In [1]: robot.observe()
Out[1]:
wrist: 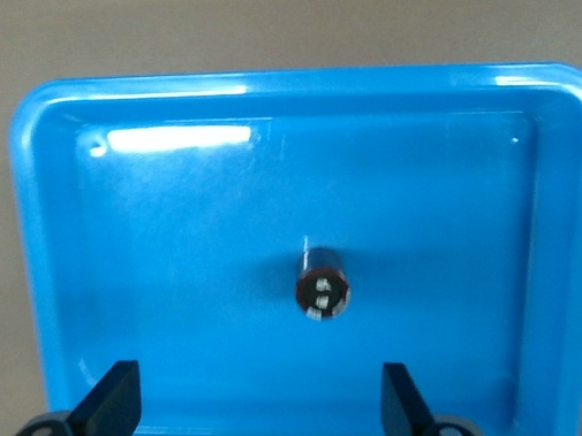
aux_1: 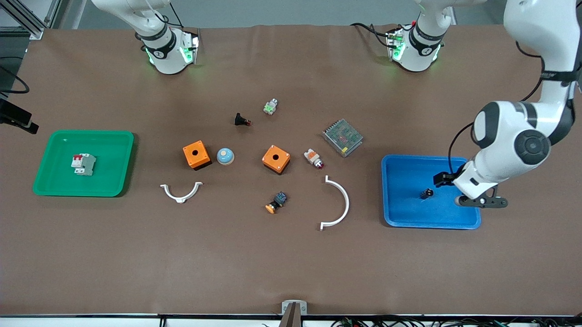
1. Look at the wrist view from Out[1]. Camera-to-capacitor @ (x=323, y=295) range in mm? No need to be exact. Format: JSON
{"estimate_mm": 218}
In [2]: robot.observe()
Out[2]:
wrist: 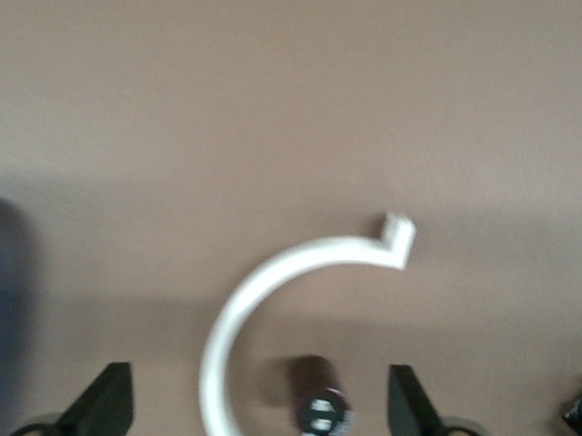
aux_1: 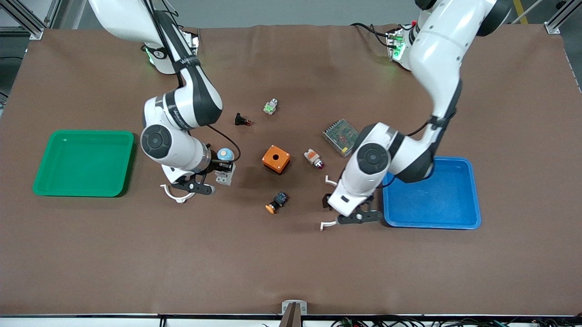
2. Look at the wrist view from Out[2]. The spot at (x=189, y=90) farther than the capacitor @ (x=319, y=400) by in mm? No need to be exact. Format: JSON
{"estimate_mm": 38}
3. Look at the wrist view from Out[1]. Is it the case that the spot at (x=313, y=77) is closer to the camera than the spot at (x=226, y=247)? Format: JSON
{"estimate": true}
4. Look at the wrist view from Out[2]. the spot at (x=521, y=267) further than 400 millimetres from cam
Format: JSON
{"estimate": false}
